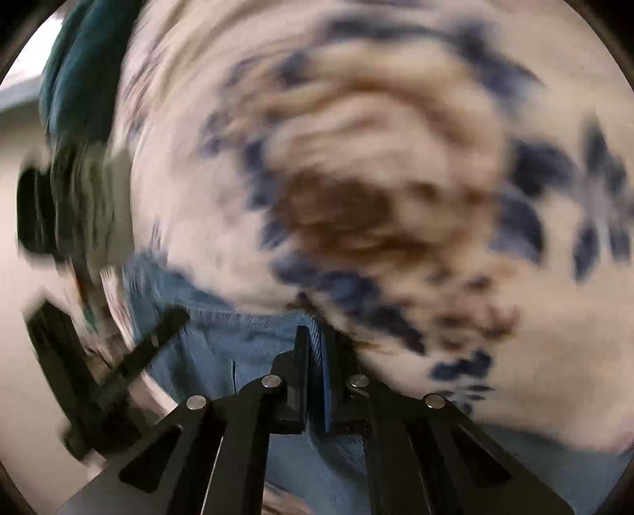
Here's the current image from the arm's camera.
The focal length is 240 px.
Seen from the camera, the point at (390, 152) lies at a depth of 11 centimetres.
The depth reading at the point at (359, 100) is 11 centimetres.
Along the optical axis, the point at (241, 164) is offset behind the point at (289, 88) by 4 centimetres.
